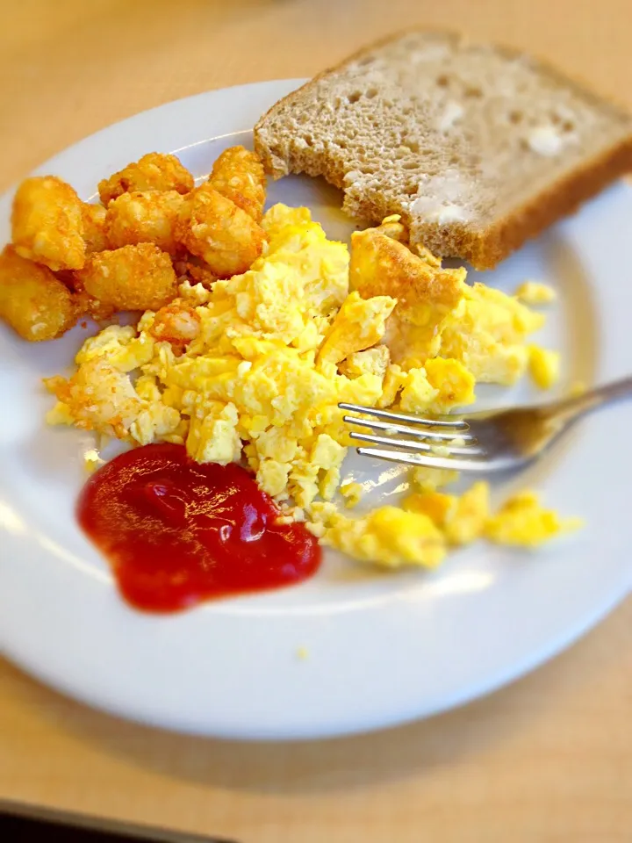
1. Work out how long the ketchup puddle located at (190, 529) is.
close to 69 millimetres
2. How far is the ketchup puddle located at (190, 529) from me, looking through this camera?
280 millimetres from the camera.
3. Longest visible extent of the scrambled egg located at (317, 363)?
139 millimetres.
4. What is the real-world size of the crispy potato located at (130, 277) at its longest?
I'd guess 32 millimetres.
